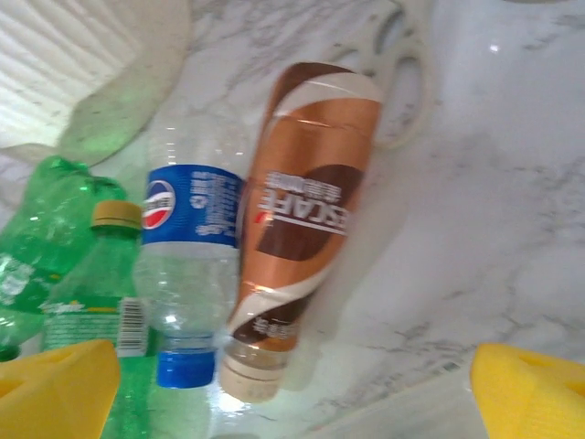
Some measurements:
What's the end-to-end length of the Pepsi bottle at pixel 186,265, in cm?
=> 14.7 centimetres
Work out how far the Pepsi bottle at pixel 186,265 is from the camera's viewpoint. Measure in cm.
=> 17.8 centimetres
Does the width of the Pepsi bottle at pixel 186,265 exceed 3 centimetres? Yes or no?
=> yes
